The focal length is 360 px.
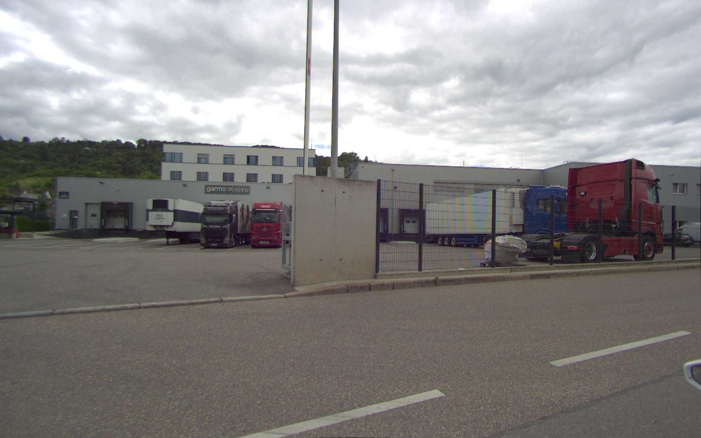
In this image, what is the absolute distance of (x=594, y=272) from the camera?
424 inches

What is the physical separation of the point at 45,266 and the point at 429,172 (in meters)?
44.6

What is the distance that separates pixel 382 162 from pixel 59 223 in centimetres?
4085

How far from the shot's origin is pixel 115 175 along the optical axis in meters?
44.9

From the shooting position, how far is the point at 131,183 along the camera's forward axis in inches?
1769

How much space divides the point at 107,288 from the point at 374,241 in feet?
17.2

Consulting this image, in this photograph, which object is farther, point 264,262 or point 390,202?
point 390,202

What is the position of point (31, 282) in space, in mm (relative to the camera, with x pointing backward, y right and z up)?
(-6722, -6021, -1095)

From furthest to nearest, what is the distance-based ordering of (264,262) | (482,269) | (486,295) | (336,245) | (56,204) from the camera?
1. (56,204)
2. (264,262)
3. (482,269)
4. (336,245)
5. (486,295)

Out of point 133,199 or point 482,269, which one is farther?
point 133,199

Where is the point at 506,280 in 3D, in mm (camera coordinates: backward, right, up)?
(-9035, 3846, -1415)

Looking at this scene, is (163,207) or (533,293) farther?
(163,207)

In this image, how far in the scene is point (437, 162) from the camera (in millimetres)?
49150

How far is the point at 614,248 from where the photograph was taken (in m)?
13.4

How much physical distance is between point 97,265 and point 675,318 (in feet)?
40.2

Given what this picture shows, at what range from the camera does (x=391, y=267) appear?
992 centimetres

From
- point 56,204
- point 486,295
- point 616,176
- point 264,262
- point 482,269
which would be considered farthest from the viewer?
point 56,204

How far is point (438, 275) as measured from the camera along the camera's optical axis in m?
8.63

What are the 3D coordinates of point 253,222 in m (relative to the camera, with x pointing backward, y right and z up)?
(-30.00, -8.30, -0.04)

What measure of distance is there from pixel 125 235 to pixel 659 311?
153 ft

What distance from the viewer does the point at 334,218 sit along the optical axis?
25.4 ft

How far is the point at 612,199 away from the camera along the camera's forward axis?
47.5 ft

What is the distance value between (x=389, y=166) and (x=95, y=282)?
43.5 meters
